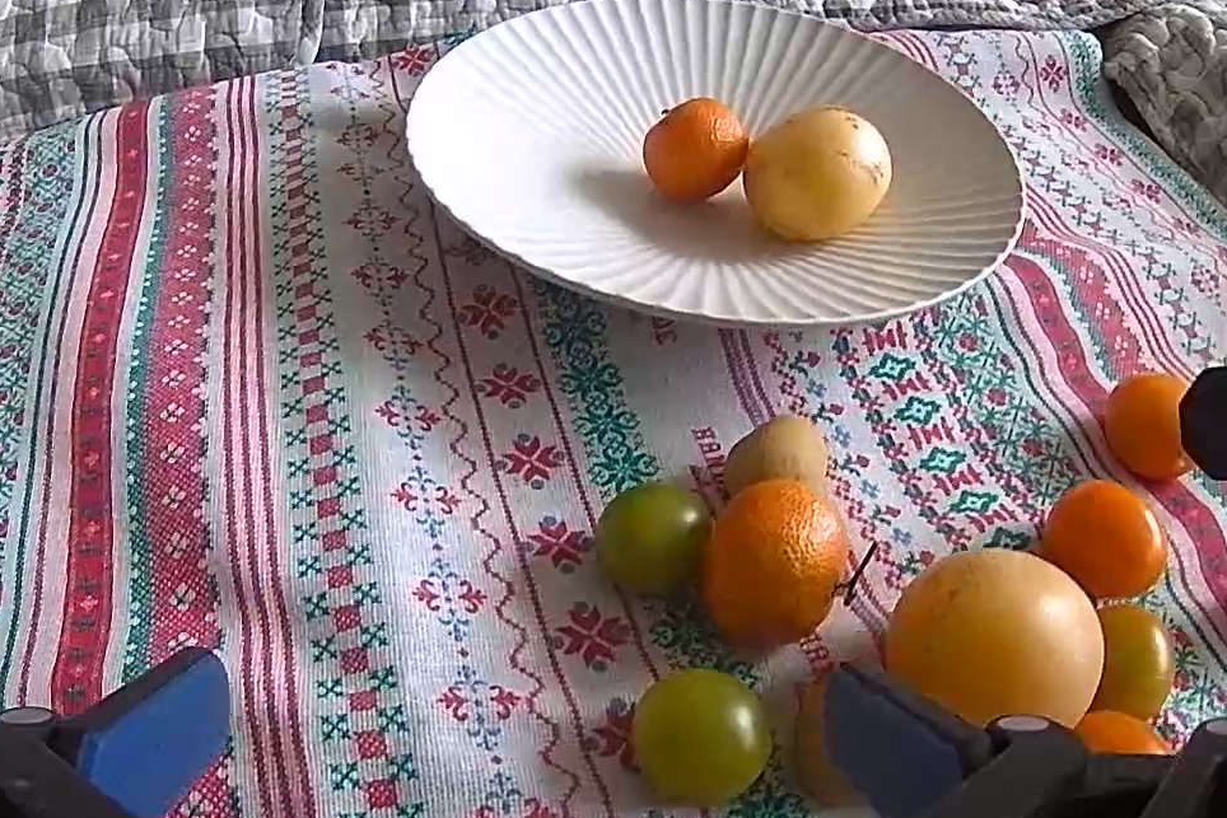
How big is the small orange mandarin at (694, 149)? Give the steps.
Real size ≈ 3.2 cm
Endpoints: (661, 117), (728, 183)
Apparent size = √((728 - 661)² + (183 - 117)²) = 94 px
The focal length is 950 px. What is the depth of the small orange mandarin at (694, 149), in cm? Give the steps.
Distance = focal length × real size / apparent size = 950 × 3.2 / 94 = 32.3 cm
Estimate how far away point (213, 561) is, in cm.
22.7
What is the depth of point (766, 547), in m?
0.20
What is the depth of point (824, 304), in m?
0.25
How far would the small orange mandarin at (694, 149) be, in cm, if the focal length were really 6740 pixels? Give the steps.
Distance = focal length × real size / apparent size = 6740 × 3.2 / 94 = 229.4 cm
